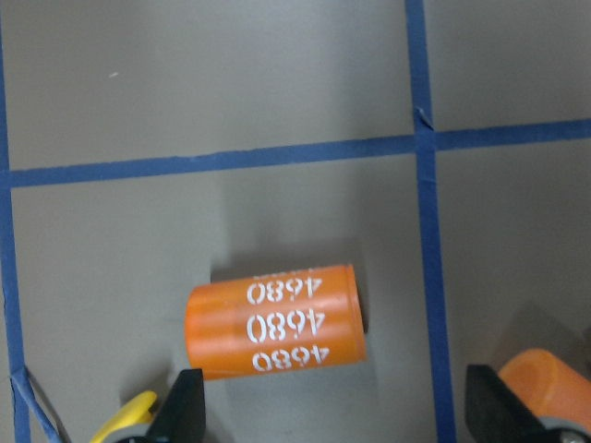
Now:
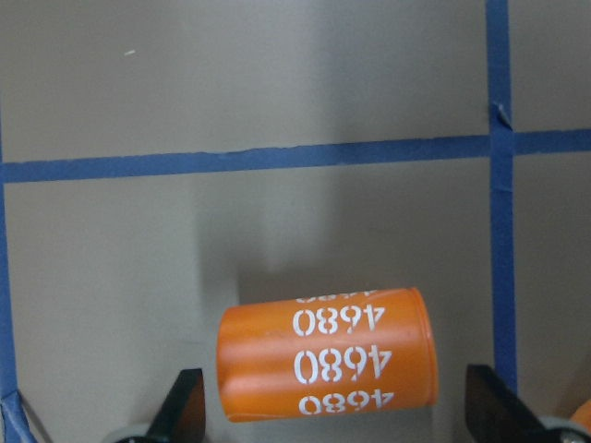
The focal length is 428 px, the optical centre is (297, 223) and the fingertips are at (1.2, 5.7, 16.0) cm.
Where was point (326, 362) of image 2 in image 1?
[272, 324]
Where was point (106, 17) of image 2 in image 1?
[93, 46]
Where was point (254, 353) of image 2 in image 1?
[215, 320]
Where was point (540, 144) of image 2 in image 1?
[457, 141]
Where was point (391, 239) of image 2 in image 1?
[335, 225]
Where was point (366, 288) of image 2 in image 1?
[311, 266]
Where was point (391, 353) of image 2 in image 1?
[324, 314]
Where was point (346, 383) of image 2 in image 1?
[290, 341]
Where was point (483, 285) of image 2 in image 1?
[415, 263]
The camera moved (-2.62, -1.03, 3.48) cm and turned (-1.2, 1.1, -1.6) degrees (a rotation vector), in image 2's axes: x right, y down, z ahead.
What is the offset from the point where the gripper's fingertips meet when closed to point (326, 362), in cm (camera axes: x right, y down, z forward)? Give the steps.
In image 1: (272, 324)
Lens distortion: small
Corrected for the turn = (272, 324) rotated by (1.2, -1.1, 1.6) degrees = (261, 314)
Parallax in x = 261 - 326 = -65 px
Pixels from centre = 261 - 297 = -36 px
Depth = (focal length * move right - pixels from centre * move ahead) / parallax = (428 * (-2.62) - (-36) * 3.48) / (-65) = (-1121.36 - (-125.28)) / (-65) = -996.08 / (-65) = 15.3 cm
Right of the camera = (x - centre x) * depth / focal length = (326 - 297) * 15.3 / 428 = 1.0 cm
Down from the camera = (y - centre y) * depth / focal length = (362 - 223) * 15.3 / 428 = 5.0 cm
From the fingertips = (right, down, depth) - fingertips = (1.0, 5.0, 15.3) - (1.2, 5.7, 16.0) = (-0.2, -0.7, -0.7) cm
Would the fingertips close on that exact spot? yes
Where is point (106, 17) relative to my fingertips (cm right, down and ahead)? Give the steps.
In image 1: (93, 46)
Lens distortion: small
Corrected for the turn = (93, 46) rotated by (1.2, -1.1, 1.6) degrees = (86, 28)
Parallax in x = 86 - 106 = -20 px
Pixels from centre = 86 - 297 = -211 px
Depth = (focal length * move right - pixels from centre * move ahead) / parallax = (428 * (-2.62) - (-211) * 3.48) / (-20) = (-1121.36 - (-734.28)) / (-20) = -387.08 / (-20) = 19.4 cm
Right of the camera = (x - centre x) * depth / focal length = (106 - 297) * 19.4 / 428 = -8.7 cm
Down from the camera = (y - centre y) * depth / focal length = (17 - 223) * 19.4 / 428 = -9.3 cm
From the fingertips = (right, down, depth) - fingertips = (-8.7, -9.3, 19.4) - (1.2, 5.7, 16.0) = (-9.9, -15.0, 3.4) cm
Would the fingertips close on that exact spot? no
